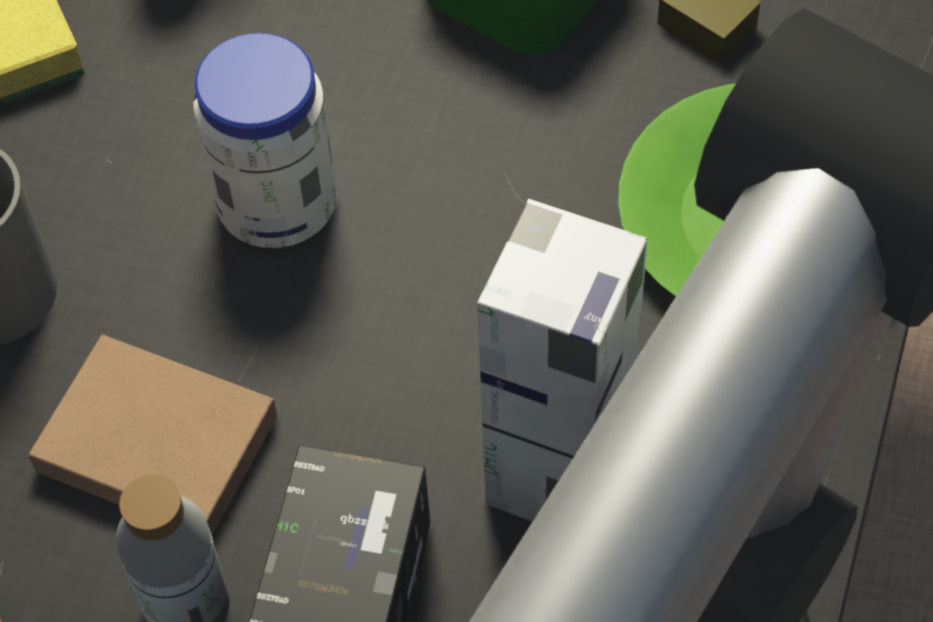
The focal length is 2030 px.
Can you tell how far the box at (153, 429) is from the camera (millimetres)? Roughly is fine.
about 1139 millimetres
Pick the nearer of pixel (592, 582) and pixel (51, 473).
pixel (592, 582)
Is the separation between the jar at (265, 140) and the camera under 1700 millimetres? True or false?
true
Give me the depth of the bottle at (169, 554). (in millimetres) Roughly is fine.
about 1012 millimetres
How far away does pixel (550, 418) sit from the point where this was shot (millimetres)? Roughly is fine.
about 1017 millimetres
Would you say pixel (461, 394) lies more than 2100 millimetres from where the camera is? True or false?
false
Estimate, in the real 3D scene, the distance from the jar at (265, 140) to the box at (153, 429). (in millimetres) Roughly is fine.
about 174 millimetres
